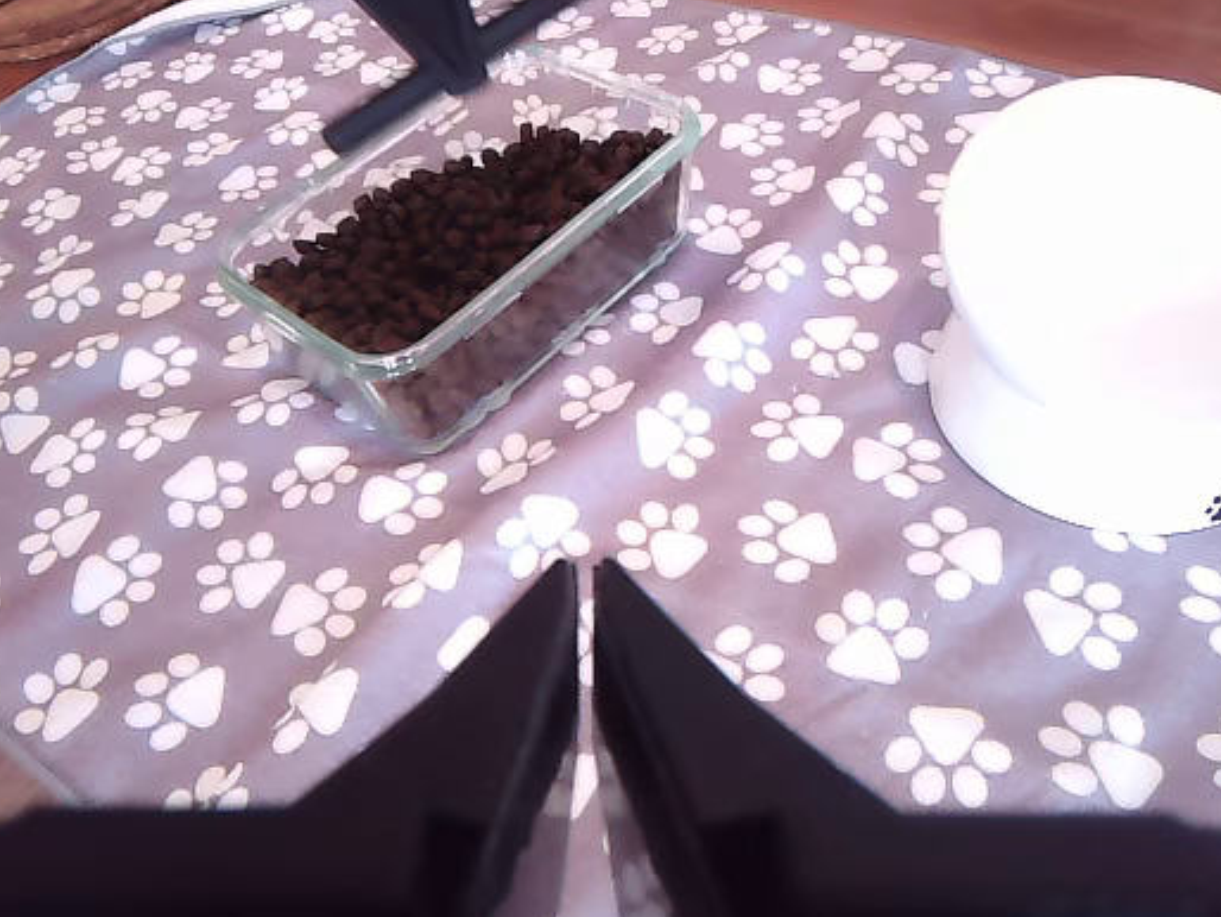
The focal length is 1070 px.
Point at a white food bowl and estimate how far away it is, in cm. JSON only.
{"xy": [1124, 359], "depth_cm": 34.8}
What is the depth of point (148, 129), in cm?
61.6
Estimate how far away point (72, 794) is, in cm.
34.0
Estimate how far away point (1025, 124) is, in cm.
36.1
